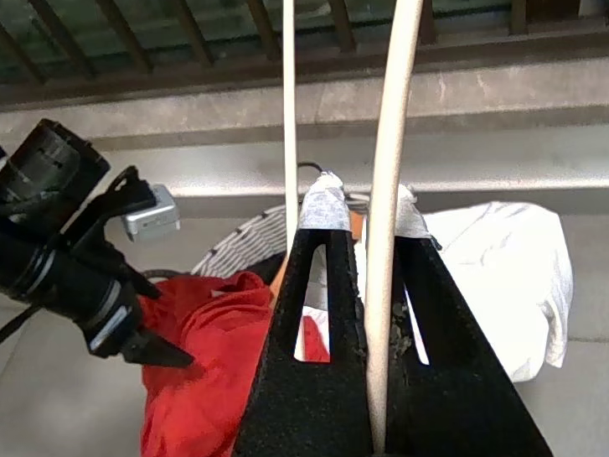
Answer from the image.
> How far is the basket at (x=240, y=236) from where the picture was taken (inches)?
From the viewpoint of this photo, the basket at (x=240, y=236) is 28.4 inches away.
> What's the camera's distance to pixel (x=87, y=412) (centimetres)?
The depth of pixel (x=87, y=412) is 104.4 centimetres.
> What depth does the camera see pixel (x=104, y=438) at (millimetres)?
The distance from the camera to pixel (x=104, y=438) is 1001 millimetres.
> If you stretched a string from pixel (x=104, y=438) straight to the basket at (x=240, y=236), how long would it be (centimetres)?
The distance separating pixel (x=104, y=438) and the basket at (x=240, y=236) is roughly 54.3 centimetres.
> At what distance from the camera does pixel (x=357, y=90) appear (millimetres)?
From where the picture was taken, pixel (x=357, y=90) is about 874 millimetres away.
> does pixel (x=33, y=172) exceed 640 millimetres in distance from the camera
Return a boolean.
False
